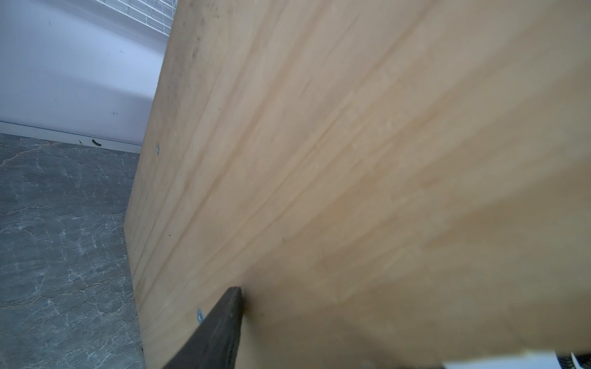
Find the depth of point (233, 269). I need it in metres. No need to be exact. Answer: 0.10 m
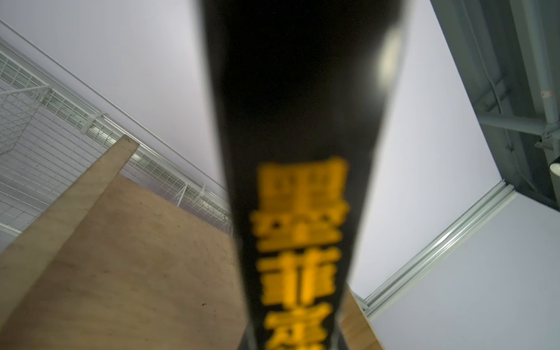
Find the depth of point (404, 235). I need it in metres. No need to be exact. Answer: 0.61 m
